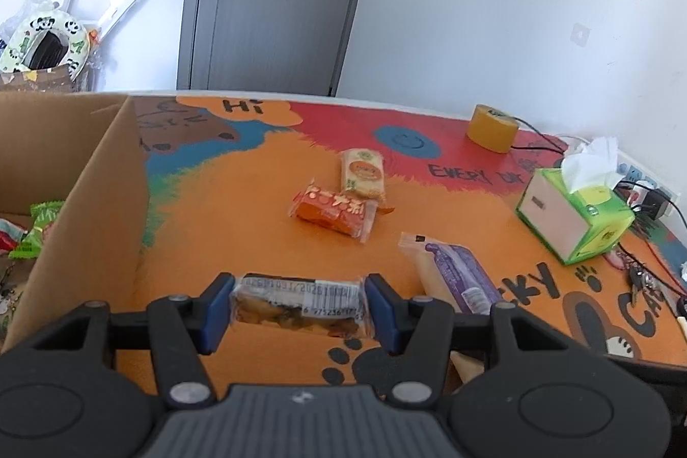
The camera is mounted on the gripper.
Q1. Pulled directly away from the camera, would the beige cracker pack seen at (362, 174) lead the way ahead of the yellow tape roll?
A1. no

Q2. In Hebrew reading order, which of the yellow tape roll or the orange snack pack seen at (334, 210) would be read first?
A2. the yellow tape roll

Q3. If the camera fired its flash, would the orange snack pack seen at (334, 210) catch less of that light than the yellow tape roll?
A3. no

Q4. In which direction, leftward or rightward from the camera, would a sideways sweep of the yellow tape roll bring it into contact with the beige cracker pack seen at (362, 174)?
A4. leftward

